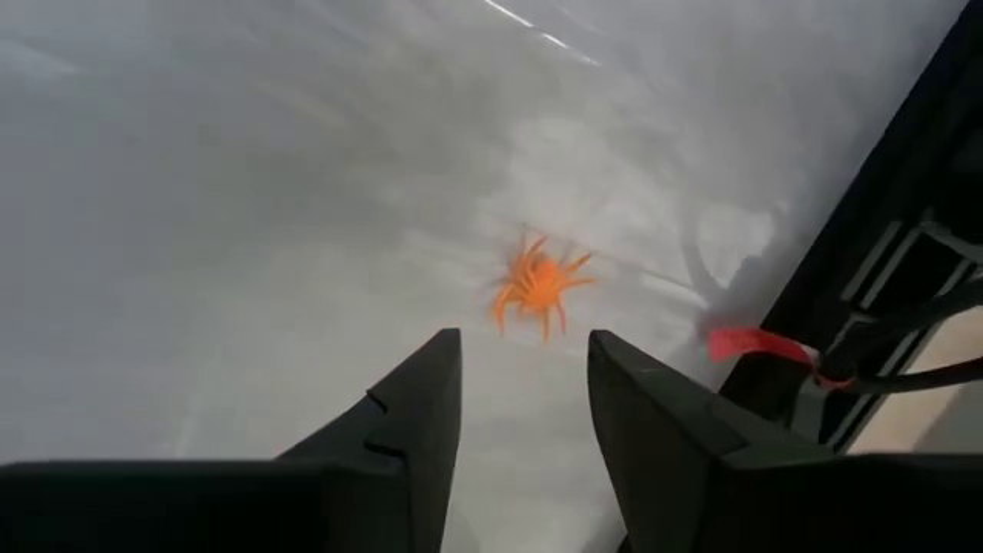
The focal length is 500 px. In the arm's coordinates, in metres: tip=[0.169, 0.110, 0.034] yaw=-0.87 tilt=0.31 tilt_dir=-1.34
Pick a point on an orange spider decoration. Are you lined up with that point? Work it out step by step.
Orange spider decoration: at (536, 284)
Spot straight below the gripper: (484, 270)
Offset right in the picture ≈ 0.016 m
Offset up in the picture ≈ -0.007 m
Picture right, in the arm's axes = (cos(yaw), sin(yaw)) = (cos(-0.87), sin(-0.87)) = (0.645, -0.764)
Picture up, in the arm's axes = (-sin(yaw), cos(yaw)) = (0.764, 0.645)
Move = offset right * picture right + offset up * picture up = 0.016 * (0.645, -0.764) + (-0.007) * (0.764, 0.645) = (0.005, -0.017) m
Goal = tip + move = (0.169, 0.110) + (0.005, -0.017) = (0.174, 0.093) m
Distance to move = sqrt(0.005^2 + (-0.017)^2) = 0.018 m
Lined up (within 0.02 m)? 0.018 < 0.02, so yes
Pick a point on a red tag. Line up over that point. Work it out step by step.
Red tag: at (764, 346)
Spot straight below the gripper: (484, 270)
Offset right in the picture ≈ 0.107 m
Offset up in the picture ≈ -0.044 m
Picture right, in the arm's axes = (cos(yaw), sin(yaw)) = (cos(-0.87), sin(-0.87)) = (0.645, -0.764)
Picture up, in the arm's axes = (-sin(yaw), cos(yaw)) = (0.764, 0.645)
Move = offset right * picture right + offset up * picture up = 0.107 * (0.645, -0.764) + (-0.044) * (0.764, 0.645) = (0.035, -0.110) m
Goal = tip + move = (0.169, 0.110) + (0.035, -0.110) = (0.204, 0.000) m
Distance to move = sqrt(0.035^2 + (-0.110)^2) = 0.115 m
Lined up before the move (within 0.02 m)? 0.115 >= 0.02, so no
